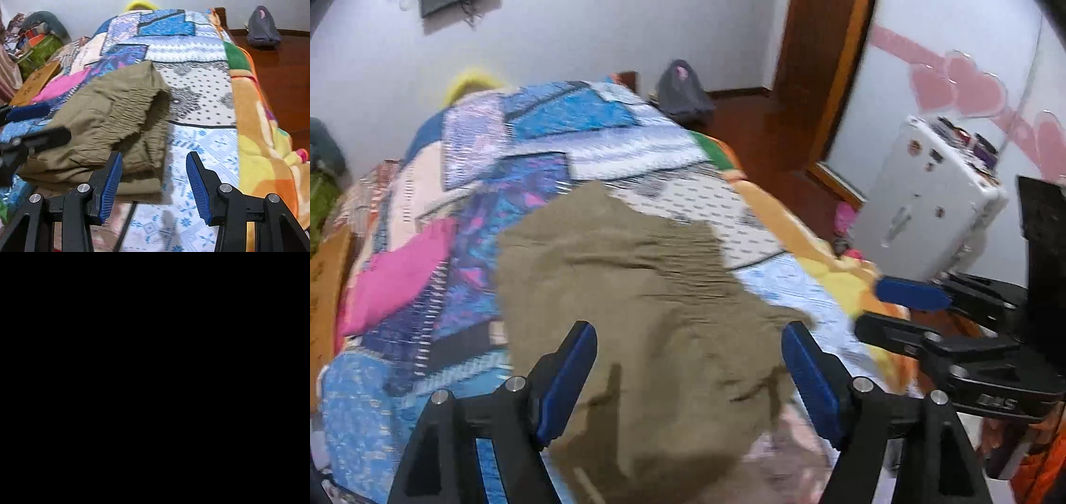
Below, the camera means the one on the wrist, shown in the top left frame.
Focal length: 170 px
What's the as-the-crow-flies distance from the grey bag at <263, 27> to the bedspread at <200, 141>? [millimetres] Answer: 1475
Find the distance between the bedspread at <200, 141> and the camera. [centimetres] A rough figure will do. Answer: 27
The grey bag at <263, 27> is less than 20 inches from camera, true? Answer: No
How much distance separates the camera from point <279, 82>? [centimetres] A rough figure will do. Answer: 94
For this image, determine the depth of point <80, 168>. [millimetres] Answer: 172
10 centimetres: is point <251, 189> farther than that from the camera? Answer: Yes
